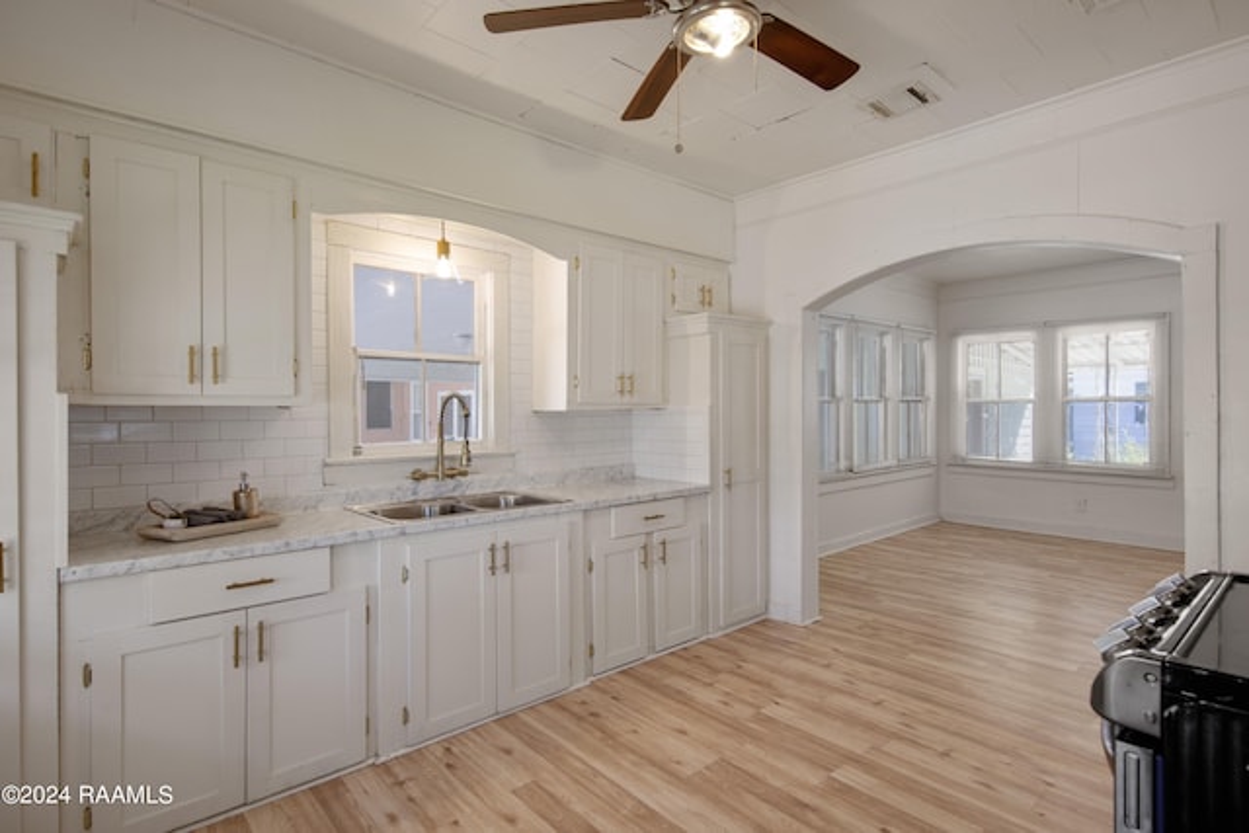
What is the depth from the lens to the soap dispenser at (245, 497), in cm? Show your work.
Opposite edges: (244, 471), (246, 517)
True size across the view: about 19.2 cm
Apparent size = sqrt((246 - 244)^2 + (517 - 471)^2) = 46 px
Focal length: about 630 px
Depth = focal length * true size / apparent size = 630 * 19.2 / 46 = 263.0 cm
